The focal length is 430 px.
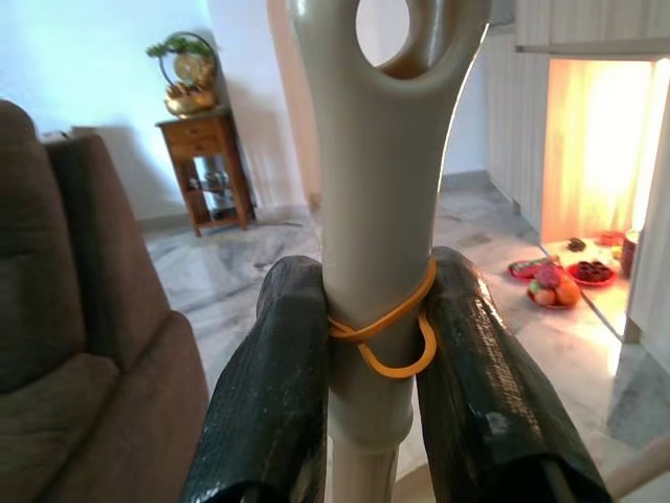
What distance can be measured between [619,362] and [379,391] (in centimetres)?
134.7

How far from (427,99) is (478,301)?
0.033m

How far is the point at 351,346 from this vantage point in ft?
0.260

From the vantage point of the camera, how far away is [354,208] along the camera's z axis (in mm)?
68

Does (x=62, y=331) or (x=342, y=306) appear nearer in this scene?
(x=342, y=306)

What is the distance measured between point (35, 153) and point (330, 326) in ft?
2.694

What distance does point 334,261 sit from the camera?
0.075 meters

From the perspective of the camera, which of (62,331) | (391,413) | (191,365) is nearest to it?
(391,413)

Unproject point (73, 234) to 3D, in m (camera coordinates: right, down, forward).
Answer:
(-0.463, -0.029, 0.734)

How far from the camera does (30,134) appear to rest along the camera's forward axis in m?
0.705

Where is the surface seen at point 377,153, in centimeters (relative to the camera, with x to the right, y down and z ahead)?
(0.5, -1.4, 6.3)

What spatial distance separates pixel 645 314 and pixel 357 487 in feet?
4.278

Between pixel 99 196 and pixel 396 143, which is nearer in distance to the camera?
pixel 396 143

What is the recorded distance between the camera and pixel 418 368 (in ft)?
0.226

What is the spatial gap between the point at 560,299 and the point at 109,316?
130.6 centimetres

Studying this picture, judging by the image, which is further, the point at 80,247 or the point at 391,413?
the point at 80,247

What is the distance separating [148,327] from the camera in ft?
2.627

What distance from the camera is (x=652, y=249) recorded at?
3.520ft

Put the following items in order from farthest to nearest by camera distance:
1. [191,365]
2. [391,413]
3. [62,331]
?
[191,365] → [62,331] → [391,413]

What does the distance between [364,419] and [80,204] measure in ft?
2.640

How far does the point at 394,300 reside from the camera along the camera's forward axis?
0.243 ft

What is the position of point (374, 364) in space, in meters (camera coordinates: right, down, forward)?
(0.006, 0.020, 0.077)

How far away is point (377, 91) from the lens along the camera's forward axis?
5.9 centimetres
